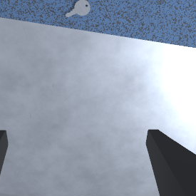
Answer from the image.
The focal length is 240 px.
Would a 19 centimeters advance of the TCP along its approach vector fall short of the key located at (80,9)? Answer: yes
